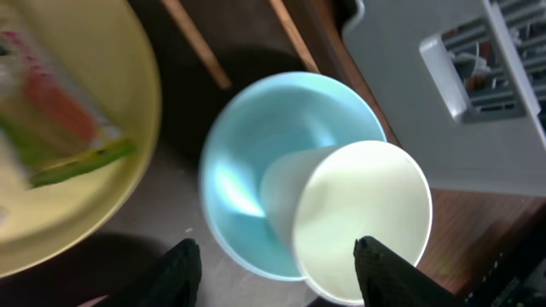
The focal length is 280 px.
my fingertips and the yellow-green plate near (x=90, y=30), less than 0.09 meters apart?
No.

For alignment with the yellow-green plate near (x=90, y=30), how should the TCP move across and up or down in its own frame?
Left by 0.108 meters, up by 0.067 meters.

